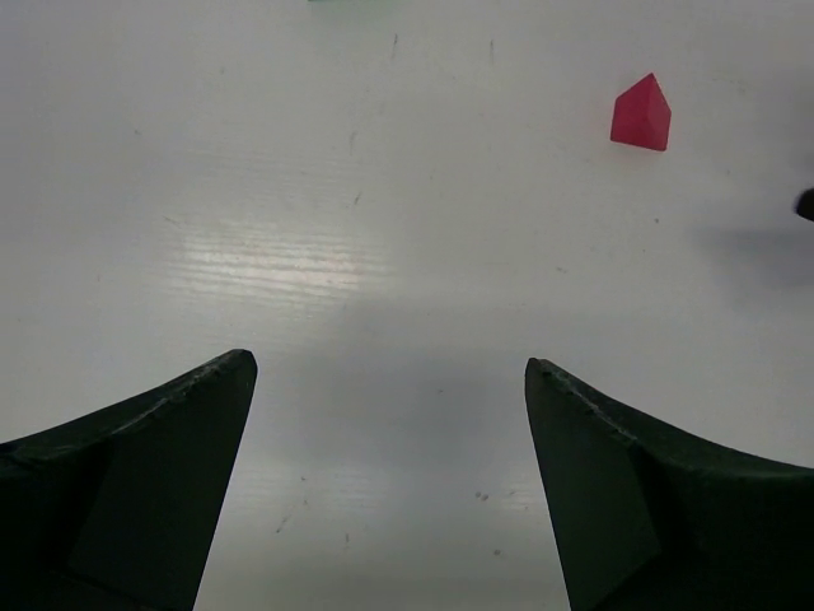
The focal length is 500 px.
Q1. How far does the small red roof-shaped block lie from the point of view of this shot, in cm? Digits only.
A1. 31.6

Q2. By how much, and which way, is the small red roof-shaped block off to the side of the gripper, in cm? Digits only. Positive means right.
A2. 15.4

